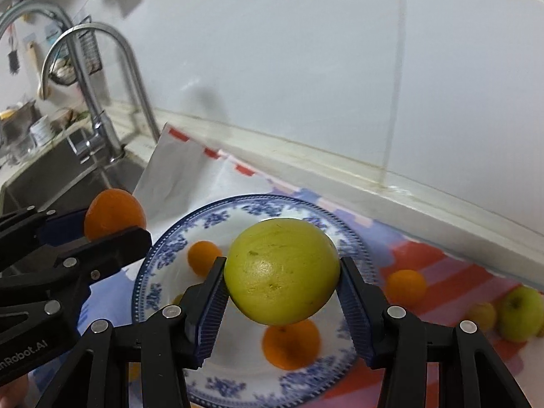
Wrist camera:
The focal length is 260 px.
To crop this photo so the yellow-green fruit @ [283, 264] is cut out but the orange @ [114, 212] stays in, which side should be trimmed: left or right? right
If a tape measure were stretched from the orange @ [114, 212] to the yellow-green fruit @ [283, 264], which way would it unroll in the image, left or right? right
